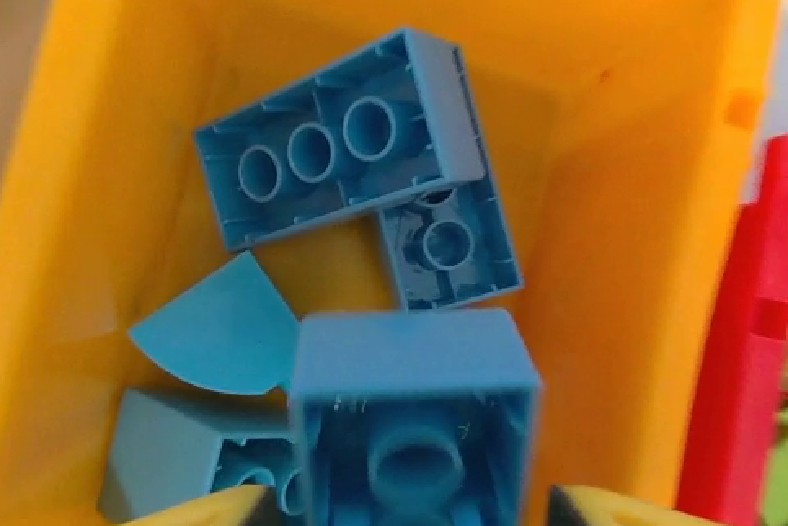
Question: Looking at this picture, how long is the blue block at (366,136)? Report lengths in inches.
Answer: I make the blue block at (366,136) about 2.5 in.

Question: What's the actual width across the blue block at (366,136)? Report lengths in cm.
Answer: Close to 3.1 cm.

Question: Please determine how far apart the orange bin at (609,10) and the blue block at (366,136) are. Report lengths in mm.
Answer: About 58 mm, straight-line.

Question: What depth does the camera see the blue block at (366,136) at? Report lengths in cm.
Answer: Its depth is about 13.5 cm.

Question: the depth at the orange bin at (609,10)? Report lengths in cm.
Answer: Depth: 13.5 cm.

